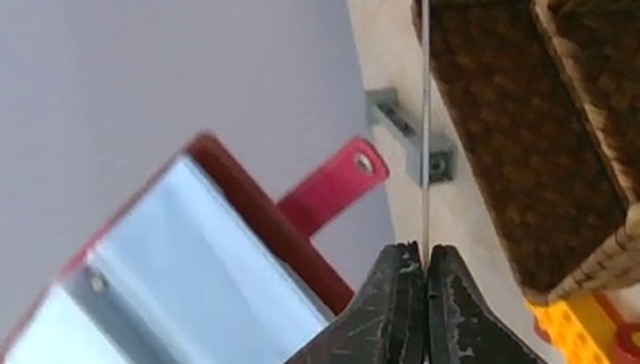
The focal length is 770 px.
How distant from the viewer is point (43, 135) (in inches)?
30.63

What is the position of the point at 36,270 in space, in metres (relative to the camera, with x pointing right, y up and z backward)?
(-0.256, -0.081, -0.758)

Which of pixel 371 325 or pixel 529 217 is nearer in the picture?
pixel 371 325

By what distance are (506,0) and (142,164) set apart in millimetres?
458

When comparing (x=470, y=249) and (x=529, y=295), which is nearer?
(x=529, y=295)

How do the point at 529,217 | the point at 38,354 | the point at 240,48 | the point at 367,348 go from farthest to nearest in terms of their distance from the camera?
1. the point at 240,48
2. the point at 529,217
3. the point at 38,354
4. the point at 367,348

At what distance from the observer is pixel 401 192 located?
2.431ft

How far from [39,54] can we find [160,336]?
540mm

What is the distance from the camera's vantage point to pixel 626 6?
30.8 centimetres

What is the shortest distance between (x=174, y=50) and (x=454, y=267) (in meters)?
0.727

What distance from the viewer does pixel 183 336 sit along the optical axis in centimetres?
32.2

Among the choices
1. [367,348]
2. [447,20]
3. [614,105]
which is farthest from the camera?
[447,20]

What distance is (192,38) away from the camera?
2.697 feet

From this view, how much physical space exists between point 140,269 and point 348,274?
494mm

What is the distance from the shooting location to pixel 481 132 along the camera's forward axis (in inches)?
15.67

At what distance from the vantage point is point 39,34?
0.792 m

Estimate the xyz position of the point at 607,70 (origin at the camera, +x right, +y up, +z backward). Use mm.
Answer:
(114, 44, -289)

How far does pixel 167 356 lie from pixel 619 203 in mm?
238

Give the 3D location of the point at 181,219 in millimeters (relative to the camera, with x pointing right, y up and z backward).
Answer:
(-54, -15, -326)

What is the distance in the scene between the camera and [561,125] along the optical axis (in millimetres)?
411

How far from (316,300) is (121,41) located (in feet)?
1.855

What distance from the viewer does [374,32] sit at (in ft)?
2.398
